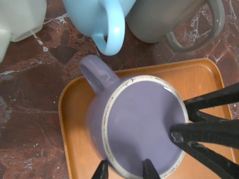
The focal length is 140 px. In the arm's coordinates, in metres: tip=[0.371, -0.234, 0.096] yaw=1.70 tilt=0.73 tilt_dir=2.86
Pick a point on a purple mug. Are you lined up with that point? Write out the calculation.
Purple mug: pixel (138, 124)
Going straight down, the gripper lands at: (124, 168)
Error right in the image ≈ 0.010 m
Error up in the image ≈ 0.028 m
Image right, in the arm's axes = (cos(yaw), sin(yaw)) = (cos(1.70), sin(1.70)) = (-0.129, 0.992)
Image up, in the arm's axes = (-sin(yaw), cos(yaw)) = (-0.992, -0.129)
Move = error right × image right + error up × image up = 0.010 × (-0.129, 0.992) + 0.028 × (-0.992, -0.129) = (-0.029, 0.006) m
New position = tip + move = (0.371, -0.234) + (-0.029, 0.006) = (0.342, -0.228) m
Length of the move = √((-0.029)² + 0.006²) = 0.030 m
Lined up (within 0.02 m)? 0.030 ≥ 0.02, so no
